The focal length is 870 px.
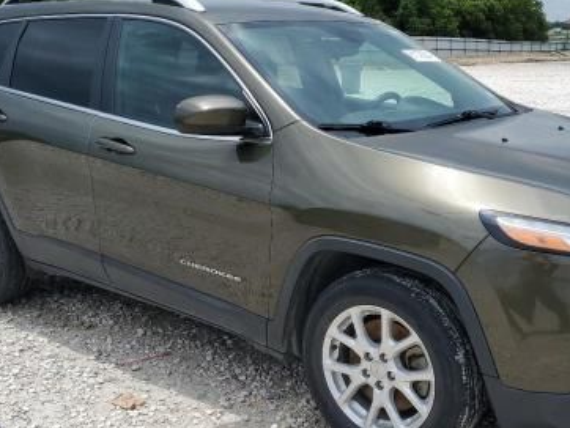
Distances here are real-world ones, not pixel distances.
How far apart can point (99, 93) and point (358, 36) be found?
1340mm

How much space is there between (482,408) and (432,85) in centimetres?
179

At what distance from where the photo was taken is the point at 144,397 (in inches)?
165

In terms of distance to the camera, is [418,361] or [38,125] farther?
[38,125]

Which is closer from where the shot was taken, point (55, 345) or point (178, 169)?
point (178, 169)

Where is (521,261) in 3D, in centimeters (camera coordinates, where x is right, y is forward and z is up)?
(81, 292, -16)

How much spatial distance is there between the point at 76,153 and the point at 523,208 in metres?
2.42

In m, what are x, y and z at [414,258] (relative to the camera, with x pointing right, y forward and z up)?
(0.48, 3.16, -0.17)

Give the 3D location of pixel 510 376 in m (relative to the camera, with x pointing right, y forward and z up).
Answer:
(0.81, 3.03, -0.58)

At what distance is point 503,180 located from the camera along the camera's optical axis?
314 cm

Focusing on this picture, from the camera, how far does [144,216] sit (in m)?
4.19

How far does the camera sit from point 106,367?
4.56m

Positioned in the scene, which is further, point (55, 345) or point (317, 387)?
point (55, 345)

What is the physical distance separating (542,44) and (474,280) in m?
79.7

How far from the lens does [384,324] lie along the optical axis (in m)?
3.31

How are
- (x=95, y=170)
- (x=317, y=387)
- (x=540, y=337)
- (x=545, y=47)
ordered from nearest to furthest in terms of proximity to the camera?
1. (x=540, y=337)
2. (x=317, y=387)
3. (x=95, y=170)
4. (x=545, y=47)

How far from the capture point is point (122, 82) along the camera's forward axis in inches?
172

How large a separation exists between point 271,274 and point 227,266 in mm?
266

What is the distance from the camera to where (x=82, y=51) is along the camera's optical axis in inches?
182

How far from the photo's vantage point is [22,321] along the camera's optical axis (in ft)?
17.2

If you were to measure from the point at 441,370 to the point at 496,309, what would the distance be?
332 millimetres

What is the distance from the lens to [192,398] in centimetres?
416

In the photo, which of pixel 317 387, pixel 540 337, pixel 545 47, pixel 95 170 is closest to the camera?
pixel 540 337
